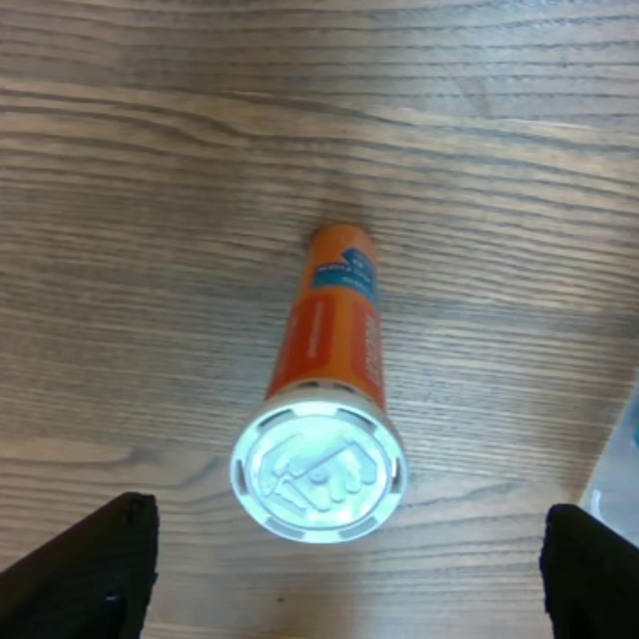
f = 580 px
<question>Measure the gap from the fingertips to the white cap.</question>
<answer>The fingertips are 0.015m from the white cap.</answer>
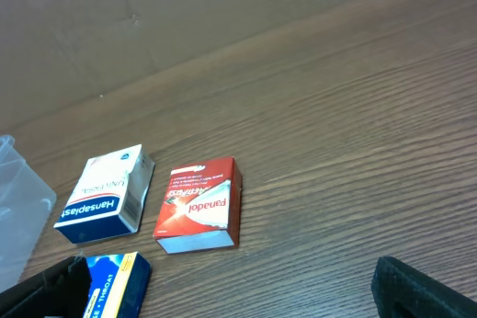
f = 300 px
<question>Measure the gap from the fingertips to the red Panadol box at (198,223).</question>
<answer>The fingertips are 0.163m from the red Panadol box.</answer>
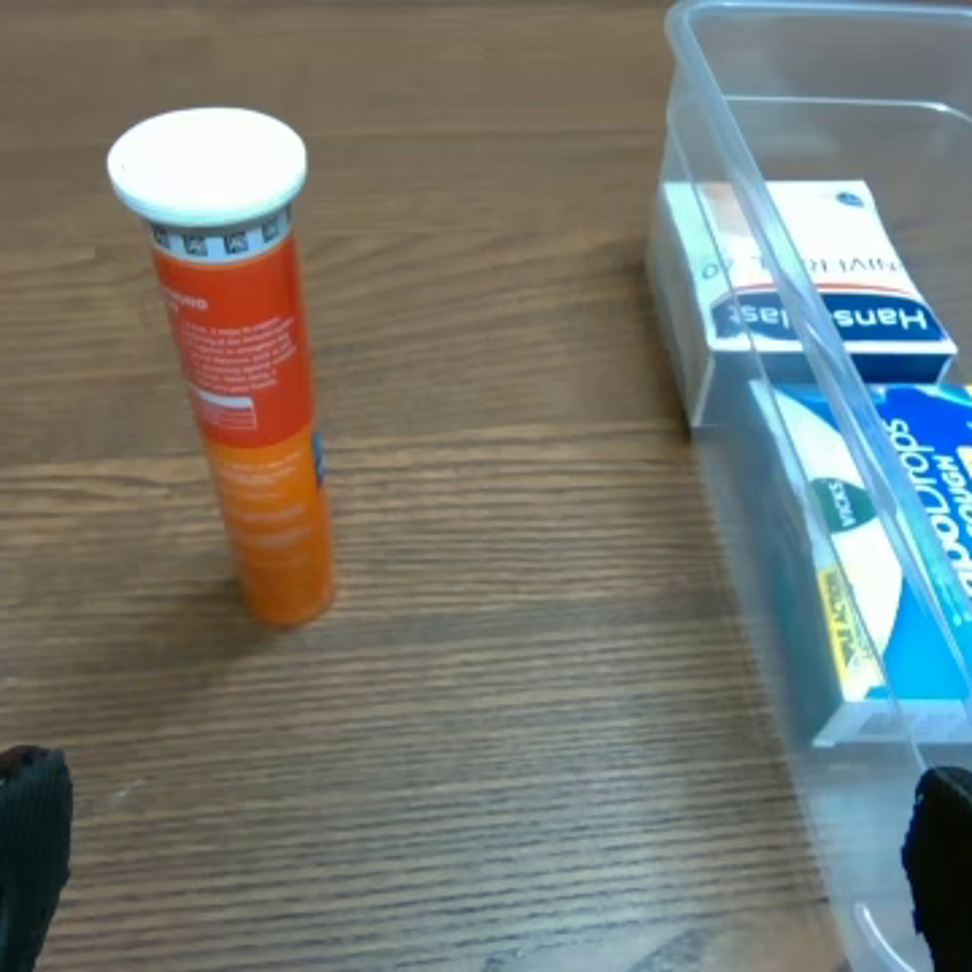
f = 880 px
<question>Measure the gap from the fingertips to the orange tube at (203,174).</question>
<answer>The fingertips are 0.115m from the orange tube.</answer>
